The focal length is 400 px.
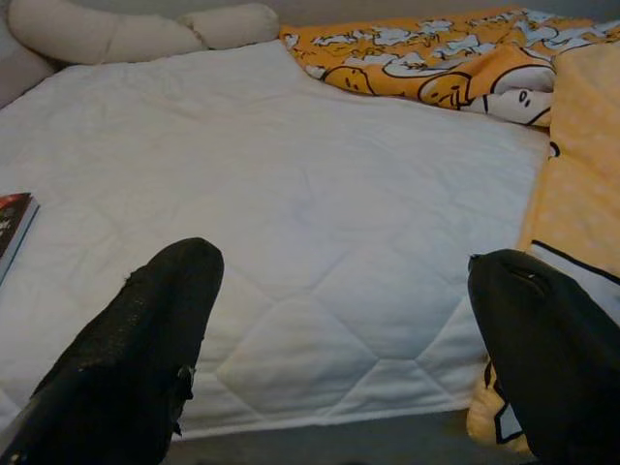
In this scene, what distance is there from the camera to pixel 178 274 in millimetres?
79

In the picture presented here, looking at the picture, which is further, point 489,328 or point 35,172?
point 35,172

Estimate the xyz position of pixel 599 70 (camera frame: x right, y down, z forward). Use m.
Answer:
(0.399, -0.227, 0.556)

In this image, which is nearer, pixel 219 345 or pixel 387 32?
pixel 219 345

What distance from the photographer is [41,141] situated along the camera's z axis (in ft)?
2.39

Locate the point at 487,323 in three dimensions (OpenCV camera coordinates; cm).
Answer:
(3.9, 2.0, 8.8)

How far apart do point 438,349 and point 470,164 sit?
0.28 meters

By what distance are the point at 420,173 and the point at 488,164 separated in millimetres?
94

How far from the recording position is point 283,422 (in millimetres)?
374

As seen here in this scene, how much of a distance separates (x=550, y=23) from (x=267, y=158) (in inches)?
41.11

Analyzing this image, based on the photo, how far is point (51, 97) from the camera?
94.4cm

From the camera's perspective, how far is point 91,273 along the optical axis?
1.390 ft

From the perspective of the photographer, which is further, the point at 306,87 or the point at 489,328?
the point at 306,87

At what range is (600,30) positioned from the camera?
1.03m

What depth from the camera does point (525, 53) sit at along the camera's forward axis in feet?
2.12

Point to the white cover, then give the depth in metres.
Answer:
(320,242), 0.441 metres

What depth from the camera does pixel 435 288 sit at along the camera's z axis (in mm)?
391

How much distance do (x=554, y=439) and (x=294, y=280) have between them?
1.117 ft
